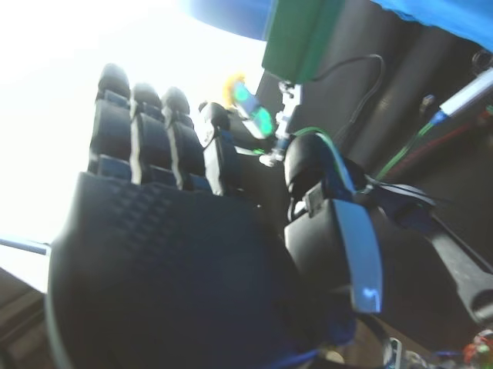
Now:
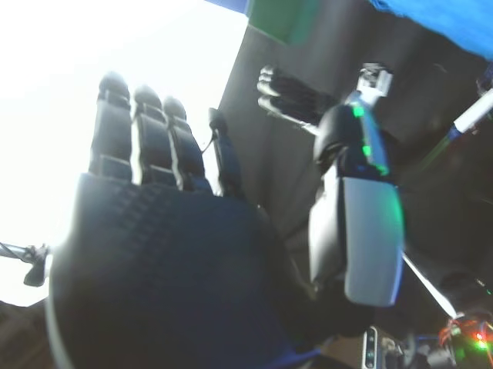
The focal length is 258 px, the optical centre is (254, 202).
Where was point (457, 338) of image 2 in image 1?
[483, 355]
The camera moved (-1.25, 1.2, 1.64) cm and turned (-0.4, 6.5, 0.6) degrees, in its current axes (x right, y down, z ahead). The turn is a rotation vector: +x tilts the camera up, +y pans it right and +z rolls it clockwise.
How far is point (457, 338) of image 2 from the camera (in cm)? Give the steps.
Match in image 1: (483, 355)
Lens distortion: too large to triangulate
Depth by eye ≈ 37.6 cm
